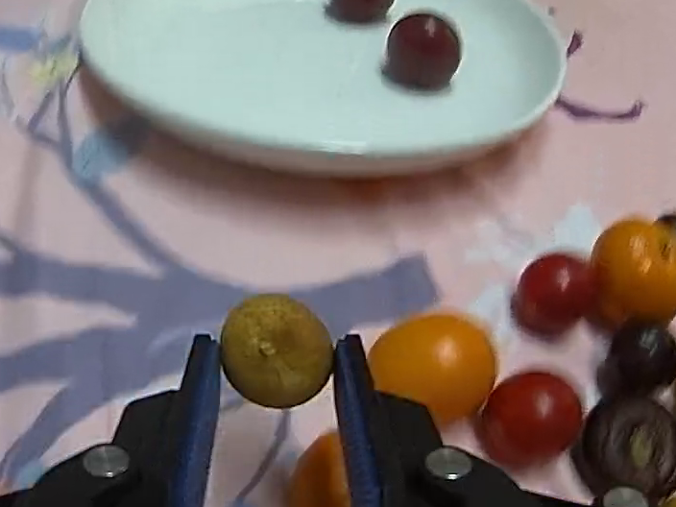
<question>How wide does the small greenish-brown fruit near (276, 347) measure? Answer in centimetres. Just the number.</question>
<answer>2.2</answer>
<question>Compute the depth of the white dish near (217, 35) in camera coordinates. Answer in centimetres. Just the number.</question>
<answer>32.7</answer>
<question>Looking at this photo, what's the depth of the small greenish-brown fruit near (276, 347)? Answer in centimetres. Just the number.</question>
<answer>11.3</answer>
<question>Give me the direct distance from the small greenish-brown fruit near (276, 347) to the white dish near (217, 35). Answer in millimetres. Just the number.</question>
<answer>249</answer>
